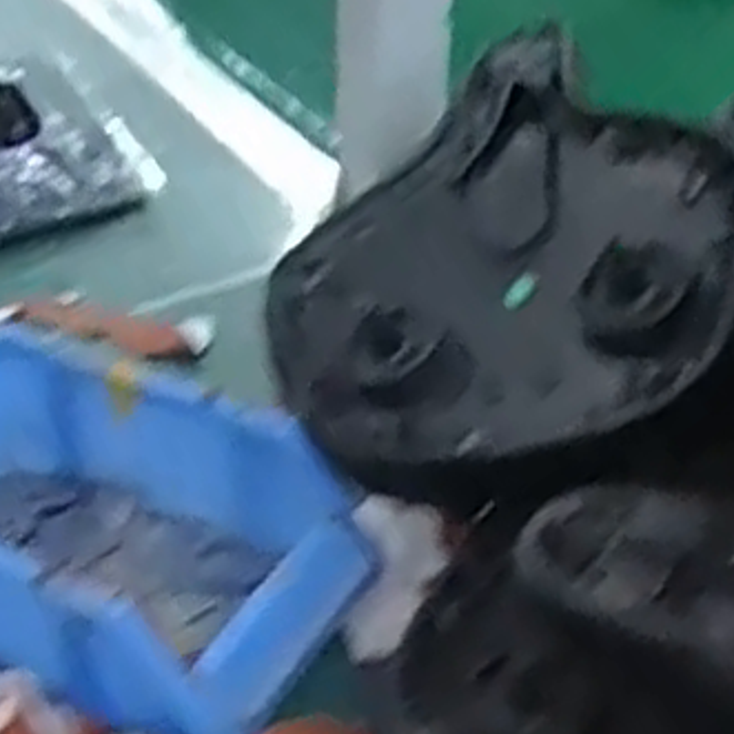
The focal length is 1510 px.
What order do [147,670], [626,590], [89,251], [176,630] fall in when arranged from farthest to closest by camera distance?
[89,251]
[176,630]
[147,670]
[626,590]

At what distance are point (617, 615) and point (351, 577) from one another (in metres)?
0.142

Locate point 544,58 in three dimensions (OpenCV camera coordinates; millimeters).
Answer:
(75, -132, 662)

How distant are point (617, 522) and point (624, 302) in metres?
0.109

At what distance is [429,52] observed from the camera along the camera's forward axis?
2.539 feet

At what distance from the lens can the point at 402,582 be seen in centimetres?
58.8

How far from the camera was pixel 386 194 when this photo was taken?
0.615 meters

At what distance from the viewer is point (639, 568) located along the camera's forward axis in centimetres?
44.1

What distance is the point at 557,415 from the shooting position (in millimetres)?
540

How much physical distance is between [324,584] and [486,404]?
0.087 meters

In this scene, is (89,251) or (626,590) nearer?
(626,590)

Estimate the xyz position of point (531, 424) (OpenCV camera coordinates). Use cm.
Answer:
(5.8, 2.1, 54.0)

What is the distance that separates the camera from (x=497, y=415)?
546mm

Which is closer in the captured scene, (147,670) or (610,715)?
(610,715)

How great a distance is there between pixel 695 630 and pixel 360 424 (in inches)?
6.25

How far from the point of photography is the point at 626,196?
56.8 centimetres

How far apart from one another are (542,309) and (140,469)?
170 mm

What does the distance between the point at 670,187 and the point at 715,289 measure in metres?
0.055

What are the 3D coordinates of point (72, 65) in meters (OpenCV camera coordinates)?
(-0.201, -0.206, 1.021)

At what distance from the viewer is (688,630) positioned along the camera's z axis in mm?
433

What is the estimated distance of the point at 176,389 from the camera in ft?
1.891

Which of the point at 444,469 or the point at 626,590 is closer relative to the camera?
the point at 626,590

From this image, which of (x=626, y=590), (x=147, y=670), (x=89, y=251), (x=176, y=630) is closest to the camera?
(x=626, y=590)
